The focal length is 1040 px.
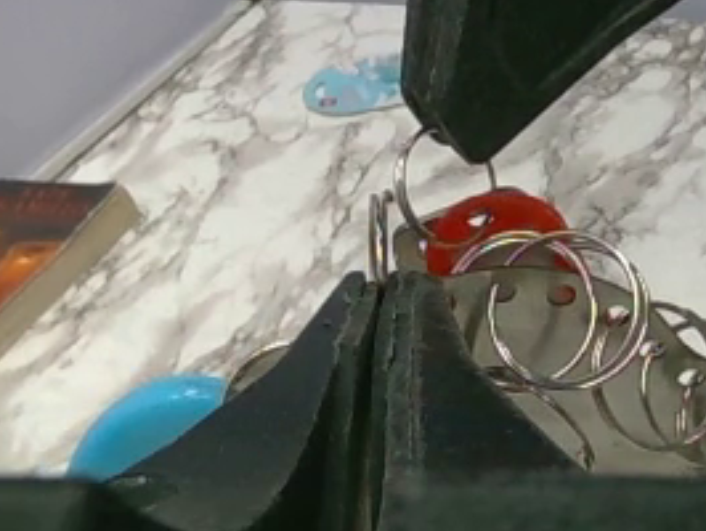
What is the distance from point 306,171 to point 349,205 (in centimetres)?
5.5

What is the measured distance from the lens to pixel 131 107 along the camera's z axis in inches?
31.92

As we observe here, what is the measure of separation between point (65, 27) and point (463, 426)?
0.75m

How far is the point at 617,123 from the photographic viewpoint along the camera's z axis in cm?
65.3

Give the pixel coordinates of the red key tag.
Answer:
(494, 229)

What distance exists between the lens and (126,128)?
30.89 inches

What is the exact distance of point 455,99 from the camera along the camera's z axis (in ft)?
0.47

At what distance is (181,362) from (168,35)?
397 millimetres

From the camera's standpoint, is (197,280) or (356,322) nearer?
(356,322)

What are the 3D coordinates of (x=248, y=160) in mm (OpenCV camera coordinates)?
(-71, -72, 713)

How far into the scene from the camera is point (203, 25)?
0.91 meters

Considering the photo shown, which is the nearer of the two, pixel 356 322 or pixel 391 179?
pixel 356 322

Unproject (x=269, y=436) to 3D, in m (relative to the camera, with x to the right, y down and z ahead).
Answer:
(-0.007, 0.014, 0.090)

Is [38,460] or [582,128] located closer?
[38,460]

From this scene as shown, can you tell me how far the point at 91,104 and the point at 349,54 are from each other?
0.20 m

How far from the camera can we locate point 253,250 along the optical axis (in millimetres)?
632

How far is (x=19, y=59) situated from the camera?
2.465 feet

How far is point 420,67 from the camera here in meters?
0.15
